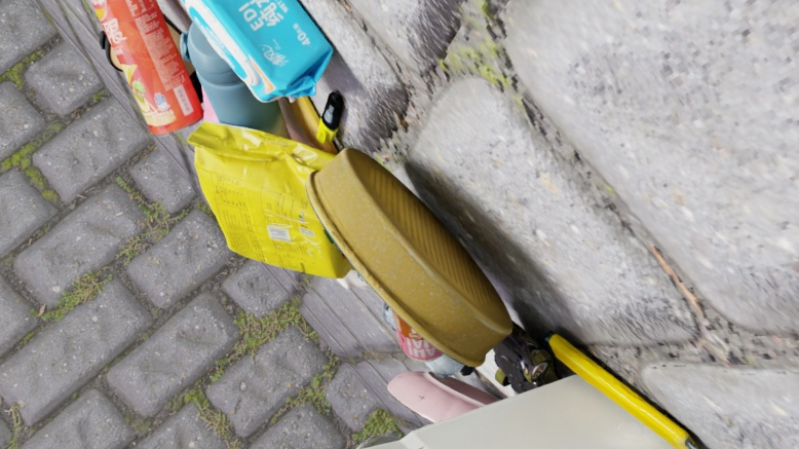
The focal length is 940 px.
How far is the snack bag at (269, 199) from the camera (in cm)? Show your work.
Edge pixels: (194, 157), (334, 157)
Physical span across the view: about 14.4 cm
Span in the image = 334 - 194 = 140 px
Distance = focal length * physical span / span in the image = 940 * 14.4 / 140 = 96.7 cm
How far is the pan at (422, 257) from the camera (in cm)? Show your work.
Edge pixels: (324, 166), (492, 348)
Physical span across the view: about 21.2 cm
Span in the image = sqrt((492 - 324)^2 + (348 - 166)^2) = 248 px
Distance = focal length * physical span / span in the image = 940 * 21.2 / 248 = 80.4 cm
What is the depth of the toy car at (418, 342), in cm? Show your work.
Edge pixels: (384, 306), (469, 371)
Physical span across the view: about 12.5 cm
Span in the image = sqrt((469 - 384)^2 + (371 - 306)^2) = 107 px
Distance = focal length * physical span / span in the image = 940 * 12.5 / 107 = 109.8 cm
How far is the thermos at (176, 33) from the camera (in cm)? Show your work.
Edge pixels: (100, 32), (202, 102)
Physical span across the view: about 15.6 cm
Span in the image = sqrt((202 - 100)^2 + (102 - 32)^2) = 124 px
Distance = focal length * physical span / span in the image = 940 * 15.6 / 124 = 118.3 cm
